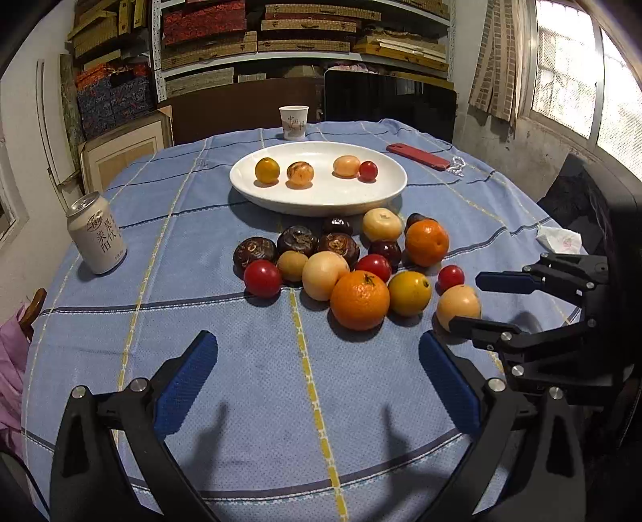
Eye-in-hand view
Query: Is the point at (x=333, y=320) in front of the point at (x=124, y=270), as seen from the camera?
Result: yep
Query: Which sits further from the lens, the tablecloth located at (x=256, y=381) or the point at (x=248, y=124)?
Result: point at (x=248, y=124)
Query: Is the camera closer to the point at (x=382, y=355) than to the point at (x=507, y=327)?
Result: nope
